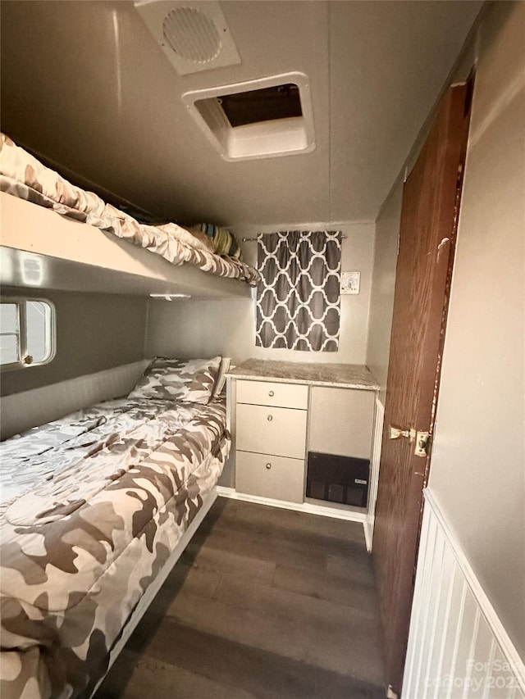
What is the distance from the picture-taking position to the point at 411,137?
1.28 metres

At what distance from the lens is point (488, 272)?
671 millimetres

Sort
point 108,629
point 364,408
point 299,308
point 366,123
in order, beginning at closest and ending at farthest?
point 108,629 → point 366,123 → point 364,408 → point 299,308

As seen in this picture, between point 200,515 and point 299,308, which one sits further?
point 299,308

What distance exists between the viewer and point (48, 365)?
2037 mm

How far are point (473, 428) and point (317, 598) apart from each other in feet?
4.46

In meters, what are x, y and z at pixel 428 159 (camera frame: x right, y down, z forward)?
(0.56, -0.64, 0.96)

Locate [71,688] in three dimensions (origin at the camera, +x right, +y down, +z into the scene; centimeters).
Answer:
(-52, 92, 77)

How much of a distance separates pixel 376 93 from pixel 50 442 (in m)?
2.26

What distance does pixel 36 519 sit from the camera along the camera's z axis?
1.00 m

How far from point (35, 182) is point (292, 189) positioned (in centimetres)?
144

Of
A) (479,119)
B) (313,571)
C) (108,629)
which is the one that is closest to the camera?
(479,119)

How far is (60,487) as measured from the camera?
3.95 ft

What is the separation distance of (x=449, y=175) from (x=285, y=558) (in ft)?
6.58

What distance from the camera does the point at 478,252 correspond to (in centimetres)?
72

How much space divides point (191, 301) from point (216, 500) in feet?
5.96

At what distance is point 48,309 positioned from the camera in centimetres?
204

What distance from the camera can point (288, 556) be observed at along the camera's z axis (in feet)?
5.68

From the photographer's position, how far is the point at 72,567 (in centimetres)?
85

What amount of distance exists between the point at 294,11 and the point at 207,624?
7.51 feet

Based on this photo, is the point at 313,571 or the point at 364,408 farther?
the point at 364,408

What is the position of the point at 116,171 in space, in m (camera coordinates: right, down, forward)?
(-0.83, -1.02, 1.64)

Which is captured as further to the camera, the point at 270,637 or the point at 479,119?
the point at 270,637
